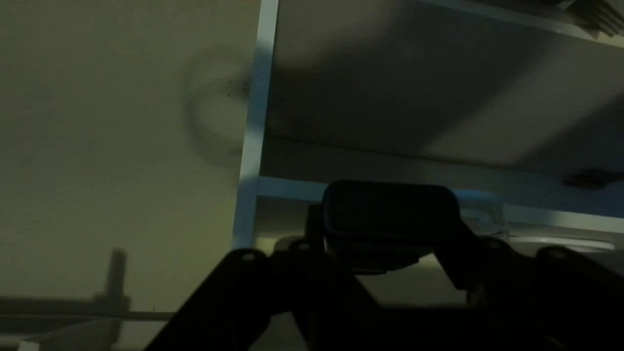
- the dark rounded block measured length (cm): 5.1
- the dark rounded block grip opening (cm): 2.2
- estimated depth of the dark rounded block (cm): 13.0
